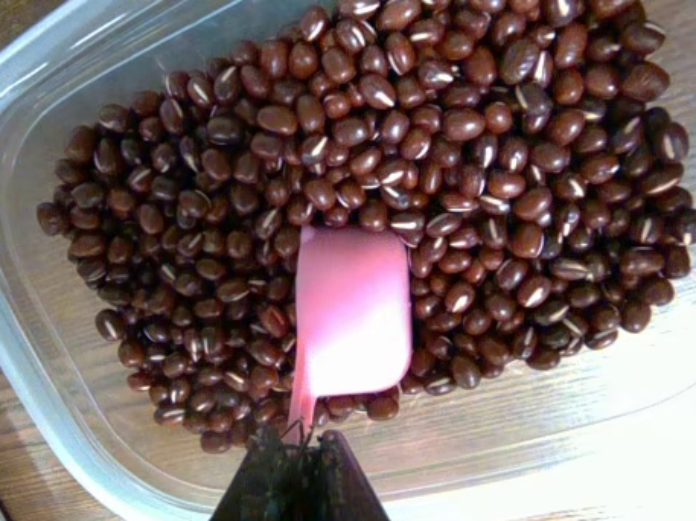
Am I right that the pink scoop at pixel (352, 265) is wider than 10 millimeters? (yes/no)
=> yes
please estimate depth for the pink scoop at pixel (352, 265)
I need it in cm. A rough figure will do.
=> It's about 11 centimeters away.
